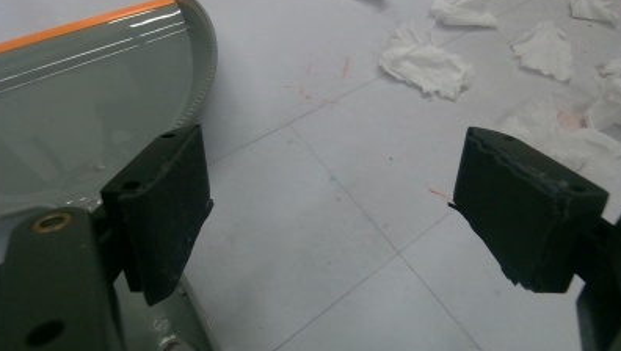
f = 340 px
> Range to the point at (76,27)? Use a full sentence.
In this image, the depth of the point at (76,27) is roughly 21.5 cm.
> Between the point at (395,137) and the dustpan at (82,108), what's the distance? Use a full sentence.
The distance separating the point at (395,137) and the dustpan at (82,108) is roughly 17.7 cm.
> How far from the point at (226,144) is the point at (490,123)? Use a full sentence.
As the crow flies, the point at (490,123) to the point at (226,144) is 15.8 cm.
> Estimate how far from the lens the dustpan at (82,108) is. Use a full sentence.
The dustpan at (82,108) has a depth from the camera of 18.9 cm.
